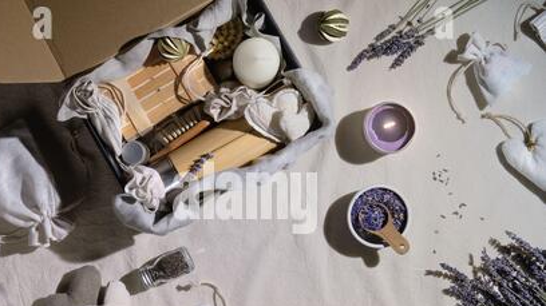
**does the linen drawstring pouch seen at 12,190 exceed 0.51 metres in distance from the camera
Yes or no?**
Yes

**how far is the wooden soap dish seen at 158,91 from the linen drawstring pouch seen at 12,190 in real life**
0.22 metres

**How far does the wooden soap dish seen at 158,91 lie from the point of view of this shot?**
1.27 metres

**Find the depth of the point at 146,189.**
1.21 metres

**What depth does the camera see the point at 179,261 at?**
1.29 metres

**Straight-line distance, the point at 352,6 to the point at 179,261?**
0.40 metres

